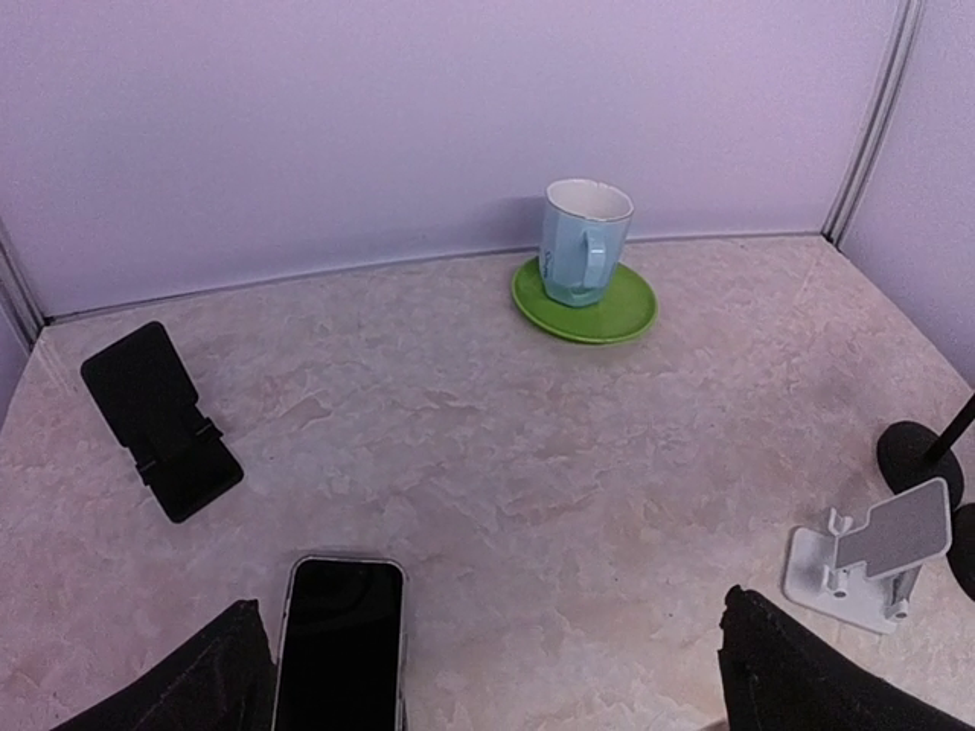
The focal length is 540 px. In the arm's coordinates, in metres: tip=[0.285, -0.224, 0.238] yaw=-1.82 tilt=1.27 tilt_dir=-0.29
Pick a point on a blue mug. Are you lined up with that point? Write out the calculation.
Blue mug: at (590, 267)
Going straight down, the gripper lands: below the image
Gap right in the image ~ 0.109 m
Gap up in the image ~ 0.370 m
Image right, in the arm's axes = (cos(yaw), sin(yaw)) = (cos(-1.82), sin(-1.82)) = (-0.247, -0.969)
Image up, in the arm's axes = (-sin(yaw), cos(yaw)) = (0.969, -0.247)
Move = gap right * image right + gap up * image up = 0.109 * (-0.247, -0.969) + 0.370 * (0.969, -0.247) = (0.332, -0.197) m
New position = tip + move = (0.285, -0.224) + (0.332, -0.197) = (0.617, -0.421) m
Distance to move = sqrt(0.332**2 + (-0.197)**2) = 0.386 m
Lined up (within 0.02 m)? 0.386 >= 0.02, so no
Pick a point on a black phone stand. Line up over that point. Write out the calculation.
Black phone stand: at (140, 384)
Going straight down, the gripper lands: below the image
Gap right in the image ~ -0.223 m
Gap up in the image ~ 0.188 m
Image right, in the arm's axes = (cos(yaw), sin(yaw)) = (cos(-1.82), sin(-1.82)) = (-0.247, -0.969)
Image up, in the arm's axes = (-sin(yaw), cos(yaw)) = (0.969, -0.247)
Move = gap right * image right + gap up * image up = -0.223 * (-0.247, -0.969) + 0.188 * (0.969, -0.247) = (0.237, 0.170) m
New position = tip + move = (0.285, -0.224) + (0.237, 0.170) = (0.522, -0.054) m
Distance to move = sqrt(0.237**2 + 0.170**2) = 0.292 m
Lined up to begin with (within 0.02 m)? 0.292 >= 0.02, so no
